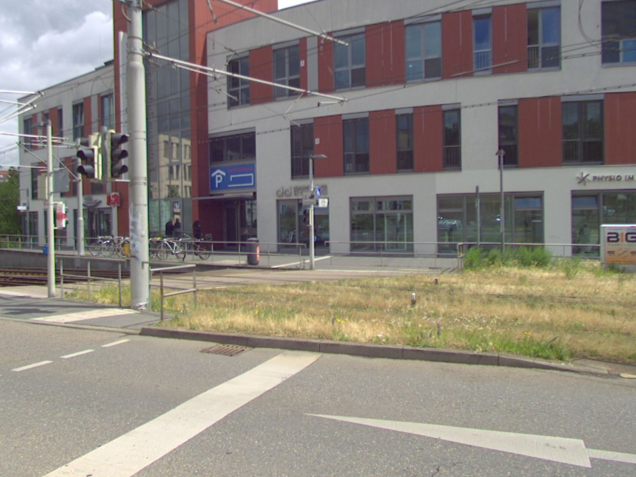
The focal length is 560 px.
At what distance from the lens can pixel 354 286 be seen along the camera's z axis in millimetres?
14351

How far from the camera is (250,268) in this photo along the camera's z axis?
840 inches

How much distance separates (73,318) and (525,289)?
992cm

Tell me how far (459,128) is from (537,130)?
10.2 ft

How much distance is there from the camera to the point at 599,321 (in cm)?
900

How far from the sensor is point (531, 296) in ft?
40.7

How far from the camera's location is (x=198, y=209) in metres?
30.7

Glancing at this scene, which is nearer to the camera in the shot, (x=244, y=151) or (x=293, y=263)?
(x=293, y=263)

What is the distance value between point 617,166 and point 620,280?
35.4 feet

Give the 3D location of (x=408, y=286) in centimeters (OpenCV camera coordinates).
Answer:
(220, 116, 1438)

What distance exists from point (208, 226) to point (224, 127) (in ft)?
18.0

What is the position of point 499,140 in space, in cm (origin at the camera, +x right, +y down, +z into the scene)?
(779, -415, 2534)

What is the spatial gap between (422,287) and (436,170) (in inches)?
494

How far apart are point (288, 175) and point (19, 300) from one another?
17.6 m

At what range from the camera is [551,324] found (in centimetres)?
888

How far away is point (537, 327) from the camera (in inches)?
343

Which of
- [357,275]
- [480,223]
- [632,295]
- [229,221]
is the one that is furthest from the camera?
[229,221]

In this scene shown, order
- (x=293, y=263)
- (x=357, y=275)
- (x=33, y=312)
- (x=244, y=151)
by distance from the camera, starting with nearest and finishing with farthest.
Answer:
1. (x=33, y=312)
2. (x=357, y=275)
3. (x=293, y=263)
4. (x=244, y=151)

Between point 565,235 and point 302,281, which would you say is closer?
point 302,281

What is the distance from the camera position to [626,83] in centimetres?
2455

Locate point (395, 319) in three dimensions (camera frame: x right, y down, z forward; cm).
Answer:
(123, 126, 935)

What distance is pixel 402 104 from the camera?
85.6ft

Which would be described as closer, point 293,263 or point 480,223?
point 293,263
